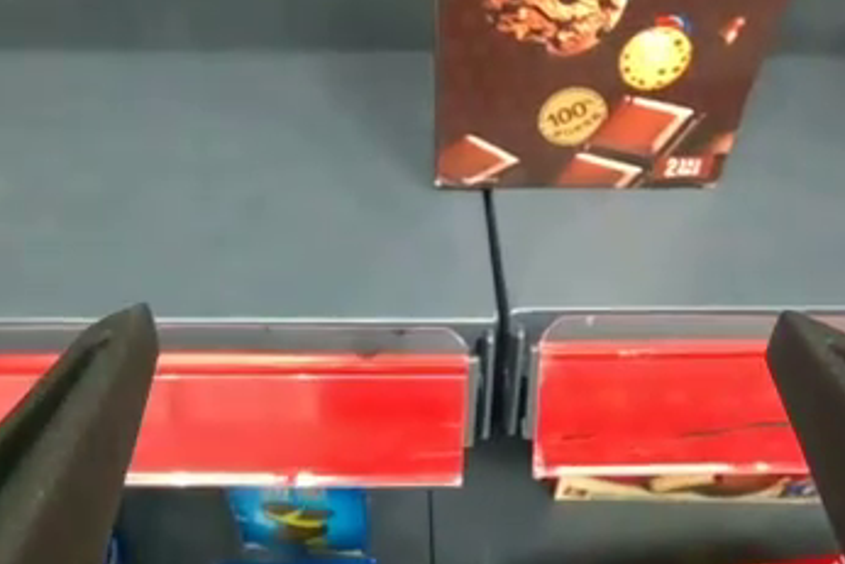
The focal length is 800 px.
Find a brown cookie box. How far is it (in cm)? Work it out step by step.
Location: (611, 45)
Edges: (435, 53), (765, 53)
Apparent span = 765 - 435 = 330 px
True span ~ 8.8 cm
Depth = focal length * true span / apparent span = 800 * 8.8 / 330 = 21.3 cm
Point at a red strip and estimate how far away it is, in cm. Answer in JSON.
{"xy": [269, 408], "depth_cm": 21.4}
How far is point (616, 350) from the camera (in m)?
0.21
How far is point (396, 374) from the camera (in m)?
0.21
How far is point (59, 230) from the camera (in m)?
0.24
